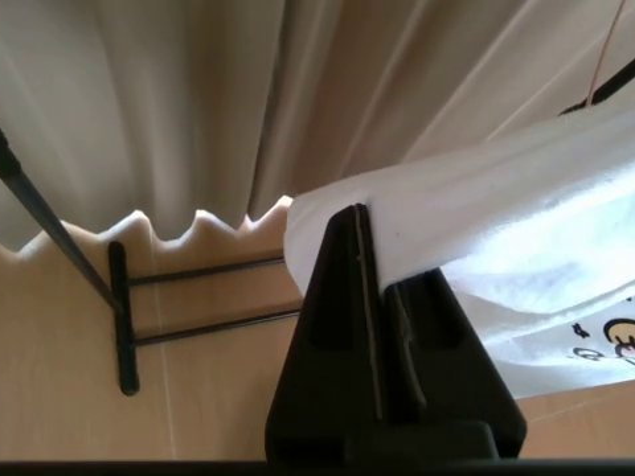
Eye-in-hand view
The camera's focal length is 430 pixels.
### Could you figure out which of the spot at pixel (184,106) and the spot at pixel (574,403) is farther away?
The spot at pixel (574,403).

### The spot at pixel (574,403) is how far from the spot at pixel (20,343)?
Approximately 156.5 centimeters.

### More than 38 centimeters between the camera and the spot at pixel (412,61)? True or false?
True.

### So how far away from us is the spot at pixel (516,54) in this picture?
Approximately 77.9 centimeters.

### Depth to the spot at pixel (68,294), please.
Approximately 113.9 centimeters.

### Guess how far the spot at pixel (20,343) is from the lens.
Approximately 106.6 centimeters.

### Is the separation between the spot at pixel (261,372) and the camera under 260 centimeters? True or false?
True.

